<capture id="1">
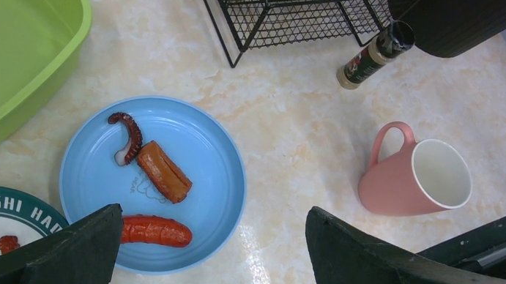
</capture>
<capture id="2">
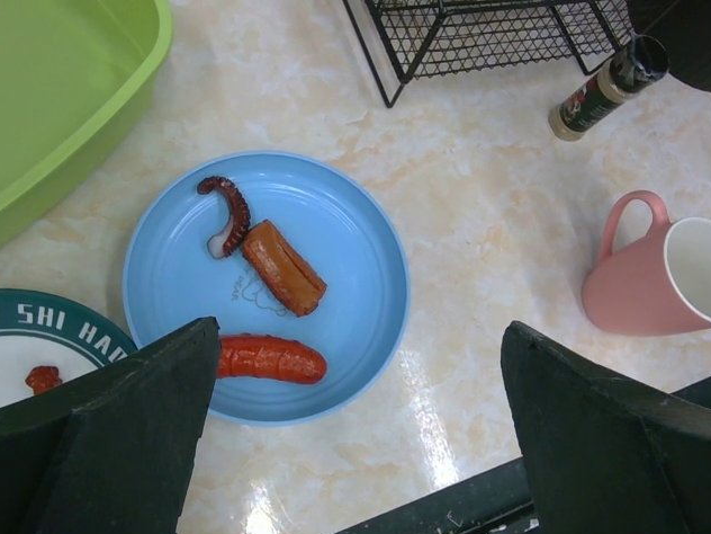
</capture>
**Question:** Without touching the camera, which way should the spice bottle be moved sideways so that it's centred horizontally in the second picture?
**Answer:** left

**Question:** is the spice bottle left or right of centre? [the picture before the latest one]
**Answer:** right

